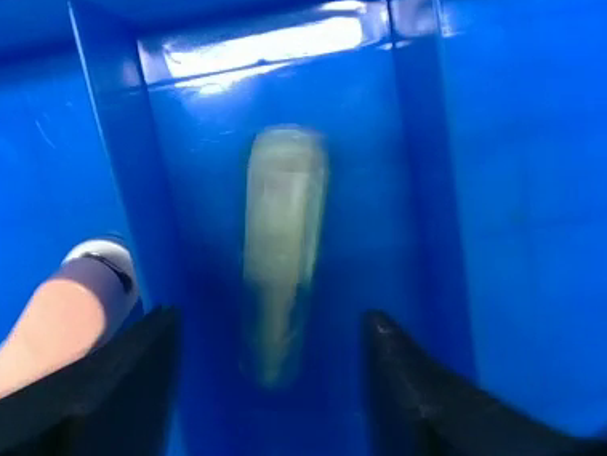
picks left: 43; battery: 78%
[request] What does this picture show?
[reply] A pale, greenish, elongated object lies in a blue container, with a pinkish rounded item at the left and dark gripper fingers at the bottom edge.
[request] Estimate depth: the spot at pixel (514, 196). Use cm. Round it. Write numbers in words.
[reply] twenty-one centimetres
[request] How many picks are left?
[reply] 43 picks
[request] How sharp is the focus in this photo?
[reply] The photo is rather blurry, with soft edges on most things.
[request] From this vantage point, how far off is the tray at (559, 181)? Use cm. Round it. Write numbers in words.
[reply] twenty-one centimetres
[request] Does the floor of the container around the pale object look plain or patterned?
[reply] Plain, with no pattern
